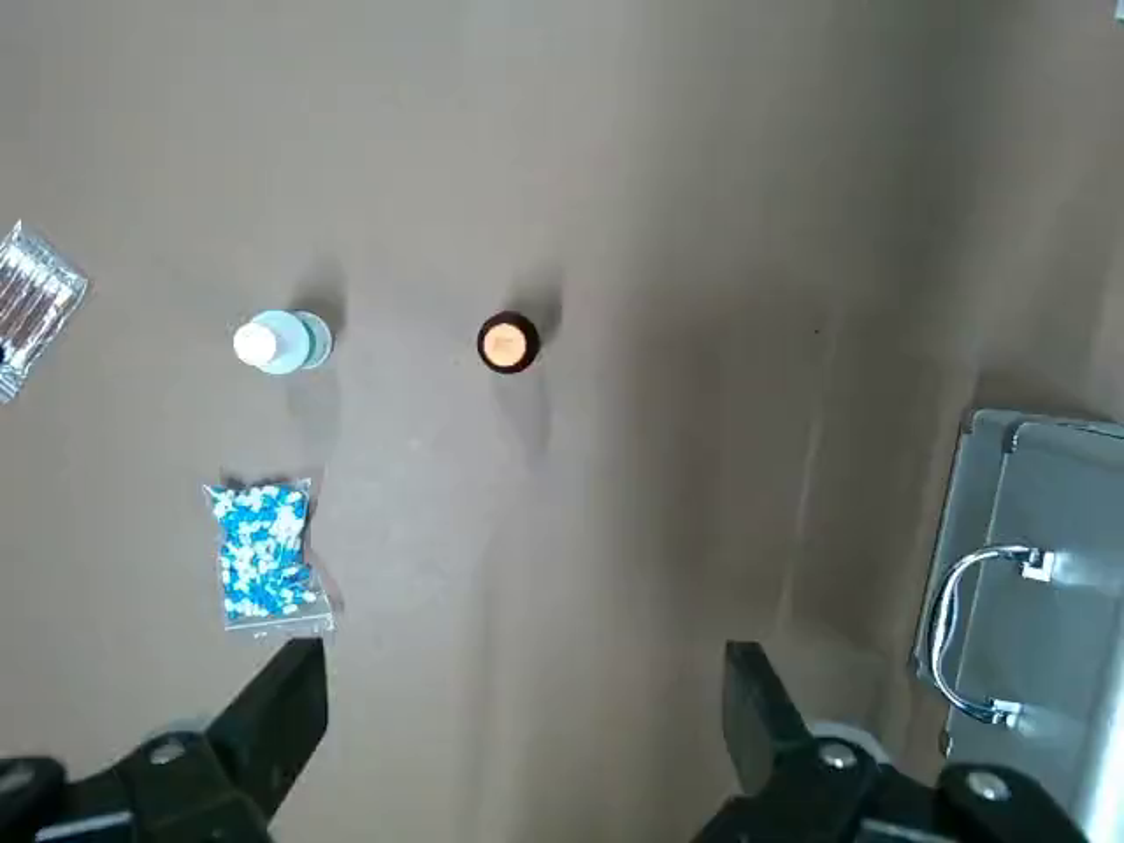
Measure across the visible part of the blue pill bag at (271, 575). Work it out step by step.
Real size ≈ 13.3 cm
Opposite edges: (258, 484), (280, 632)
Size in pixels = √((280 - 258)² + (632 - 484)²) = 150 px
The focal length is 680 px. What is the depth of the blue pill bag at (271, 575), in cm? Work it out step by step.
Depth = focal length · real size / size in pixels = 680 · 13.3 / 150 = 60.3 cm
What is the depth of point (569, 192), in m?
0.541
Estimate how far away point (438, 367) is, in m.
0.561
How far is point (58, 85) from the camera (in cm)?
51.9
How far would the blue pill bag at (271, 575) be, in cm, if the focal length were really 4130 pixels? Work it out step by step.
Depth = focal length · real size / size in pixels = 4130 · 13.3 / 150 = 366.2 cm
